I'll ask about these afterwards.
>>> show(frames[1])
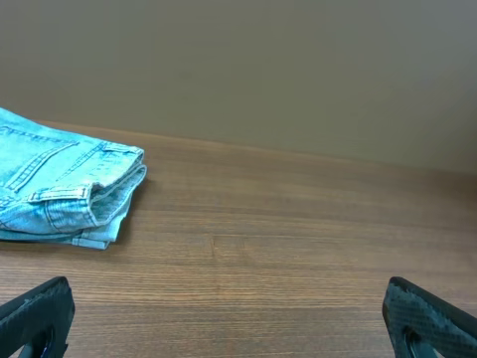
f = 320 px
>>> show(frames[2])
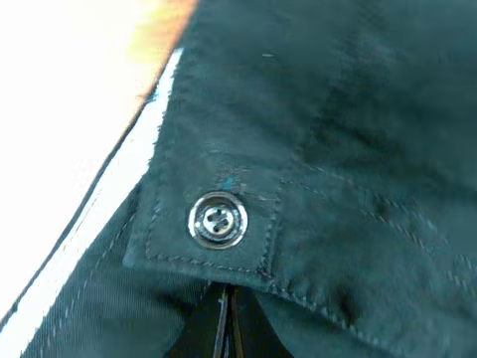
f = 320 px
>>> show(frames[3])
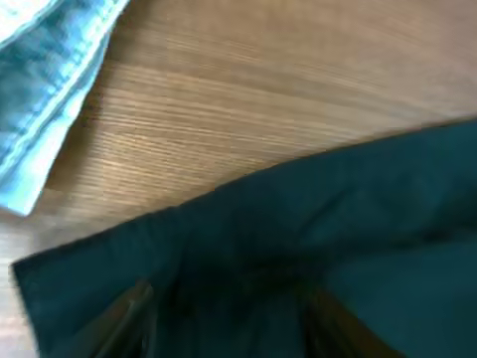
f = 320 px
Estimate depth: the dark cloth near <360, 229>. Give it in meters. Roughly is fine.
0.20 m
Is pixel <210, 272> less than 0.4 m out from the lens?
yep
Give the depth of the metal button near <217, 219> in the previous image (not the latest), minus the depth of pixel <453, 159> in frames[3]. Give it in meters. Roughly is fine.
-0.14 m
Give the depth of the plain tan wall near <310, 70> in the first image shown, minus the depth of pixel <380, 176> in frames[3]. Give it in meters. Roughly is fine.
0.37 m
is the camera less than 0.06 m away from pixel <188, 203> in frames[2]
nope
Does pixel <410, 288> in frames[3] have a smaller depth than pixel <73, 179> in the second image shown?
nope
